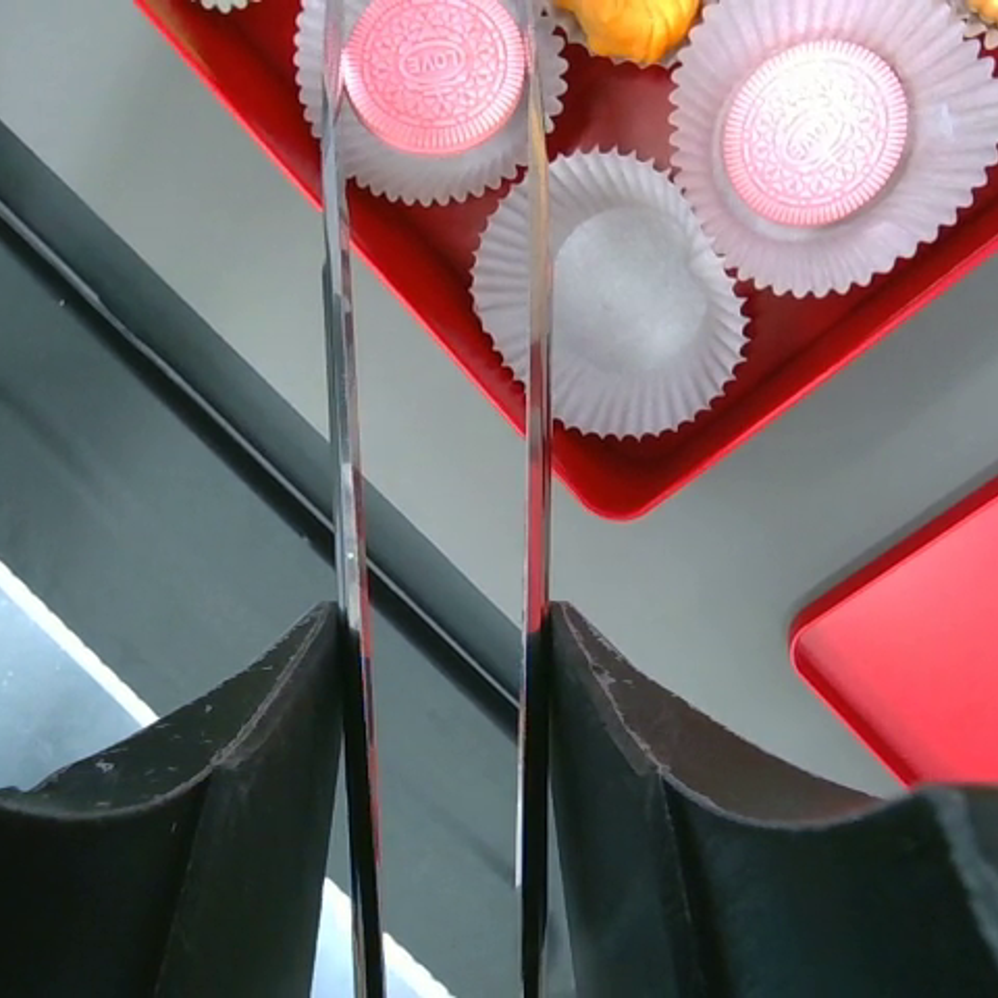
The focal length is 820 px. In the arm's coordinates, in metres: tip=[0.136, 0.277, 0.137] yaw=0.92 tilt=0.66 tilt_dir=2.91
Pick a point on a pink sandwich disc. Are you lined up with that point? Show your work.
Pink sandwich disc: pixel (820, 119)
Where the gripper would land if lowered vertically: (567, 467)
Offset right in the picture ≈ 0.063 m
Offset up in the picture ≈ 0.100 m
Picture right, in the arm's axes = (cos(yaw), sin(yaw)) = (cos(0.92), sin(0.92)) = (0.606, 0.796)
Picture up, in the arm's axes = (-sin(yaw), cos(yaw)) = (-0.796, 0.606)
Move = offset right × picture right + offset up × picture up = 0.063 × (0.606, 0.796) + 0.100 × (-0.796, 0.606) = (-0.041, 0.111) m
New position = tip + move = (0.136, 0.277) + (-0.041, 0.111) = (0.095, 0.388) m
Distance to move = √((-0.041)² + 0.111²) = 0.118 m
Lined up (within 0.02 m)? 0.118 ≥ 0.02, so no
